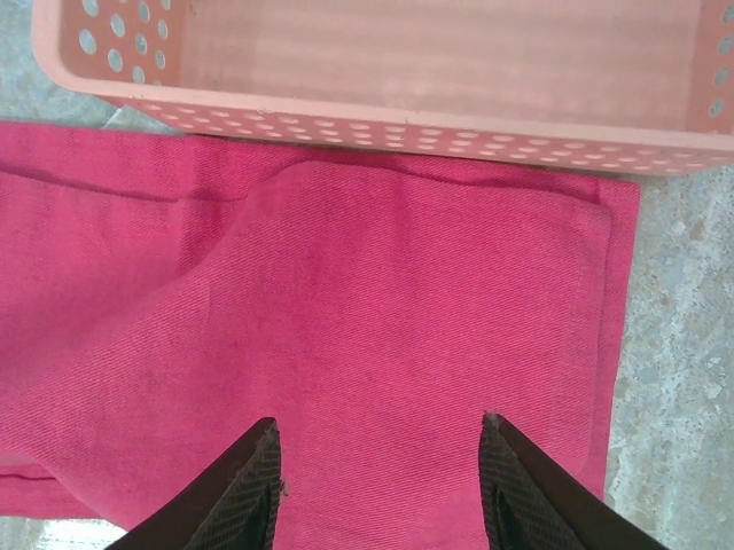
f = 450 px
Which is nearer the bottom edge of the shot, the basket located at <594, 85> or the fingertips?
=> The fingertips are closer to the bottom edge than the basket located at <594, 85>.
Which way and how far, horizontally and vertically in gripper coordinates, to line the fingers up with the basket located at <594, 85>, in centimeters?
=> The in-plane displacement from the gripper axis to the basket located at <594, 85> amounts to 11.3 cm to the right and 6.1 cm up.
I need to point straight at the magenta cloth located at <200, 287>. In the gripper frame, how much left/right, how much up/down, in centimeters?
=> Aligning the claw with the magenta cloth located at <200, 287> in the gripper's own frame takes 8.1 cm to the left and 2.1 cm down.
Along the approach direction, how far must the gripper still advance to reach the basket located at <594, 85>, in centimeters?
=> Approx. 18.1 cm.
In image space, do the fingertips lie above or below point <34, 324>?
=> The fingertips appear below point <34, 324> in the image.
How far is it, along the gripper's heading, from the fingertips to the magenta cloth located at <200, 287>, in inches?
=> 4.4 in from the fingertips.
